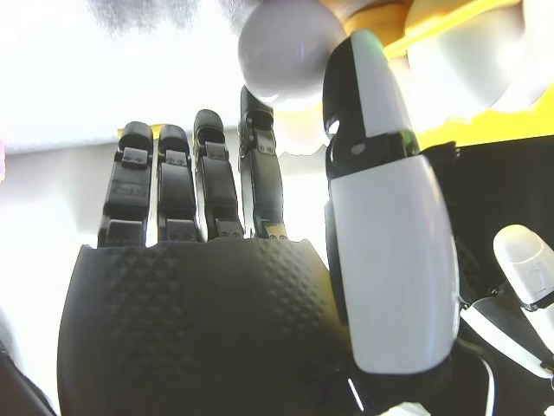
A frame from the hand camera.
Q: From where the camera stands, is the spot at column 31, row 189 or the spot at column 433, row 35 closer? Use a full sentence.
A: Comparing the spot at column 31, row 189 and the spot at column 433, row 35, the smaller distance from the camera belongs to the spot at column 433, row 35.
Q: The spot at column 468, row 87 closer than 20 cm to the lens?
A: Yes
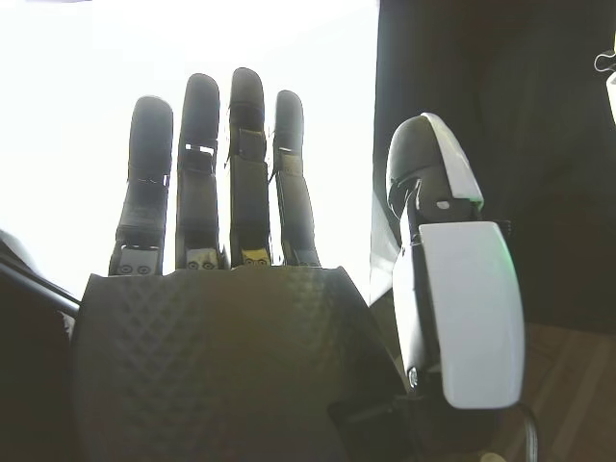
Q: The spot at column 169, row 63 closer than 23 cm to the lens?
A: No
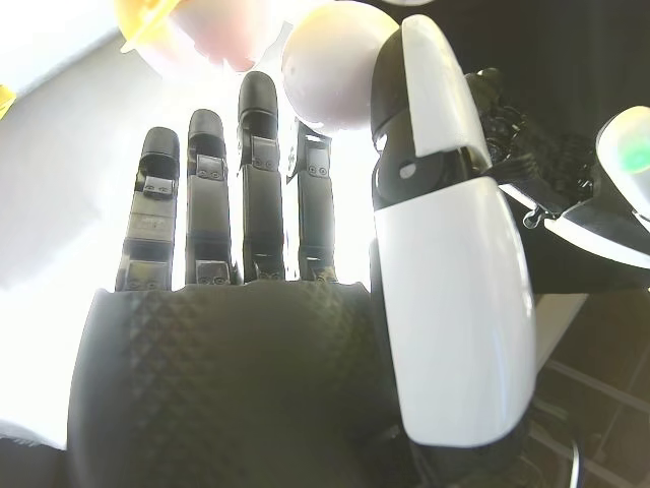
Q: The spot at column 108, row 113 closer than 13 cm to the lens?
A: No
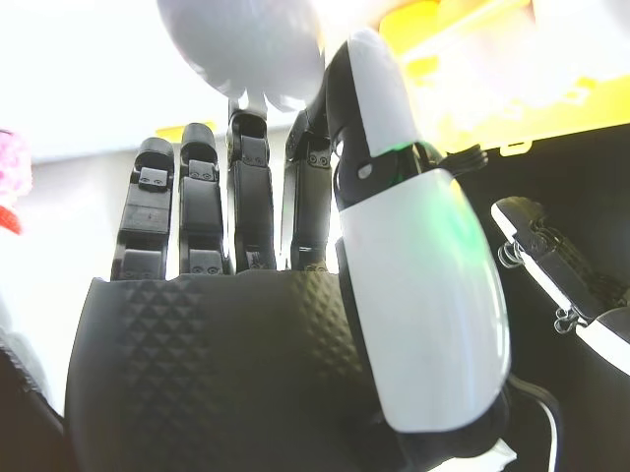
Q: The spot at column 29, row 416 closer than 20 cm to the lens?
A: No
